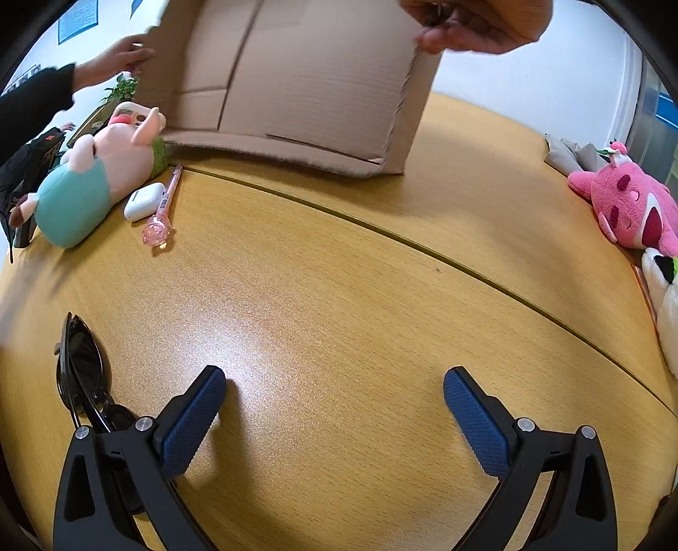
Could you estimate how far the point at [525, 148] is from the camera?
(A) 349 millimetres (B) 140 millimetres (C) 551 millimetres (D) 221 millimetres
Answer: (A) 349 millimetres
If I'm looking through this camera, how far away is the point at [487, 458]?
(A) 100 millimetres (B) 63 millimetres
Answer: (B) 63 millimetres
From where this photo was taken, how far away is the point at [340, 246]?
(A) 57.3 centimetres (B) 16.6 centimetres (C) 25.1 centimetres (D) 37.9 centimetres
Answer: (B) 16.6 centimetres
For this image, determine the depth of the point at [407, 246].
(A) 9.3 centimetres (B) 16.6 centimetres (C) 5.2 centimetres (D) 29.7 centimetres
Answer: (B) 16.6 centimetres
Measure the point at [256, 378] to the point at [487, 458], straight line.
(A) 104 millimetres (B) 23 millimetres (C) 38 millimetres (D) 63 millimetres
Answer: (A) 104 millimetres
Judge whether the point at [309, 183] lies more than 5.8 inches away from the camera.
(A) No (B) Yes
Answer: (B) Yes
